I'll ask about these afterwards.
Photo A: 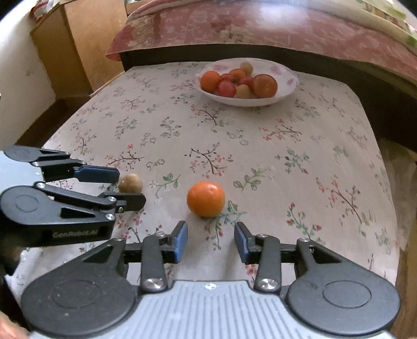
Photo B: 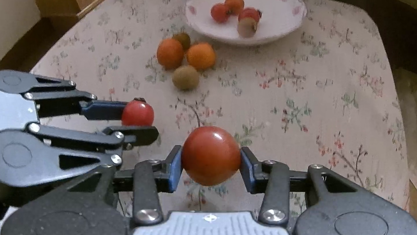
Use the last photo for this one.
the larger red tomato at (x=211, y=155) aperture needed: 1.5 inches
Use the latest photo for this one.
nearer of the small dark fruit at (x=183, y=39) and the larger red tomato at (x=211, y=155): the larger red tomato
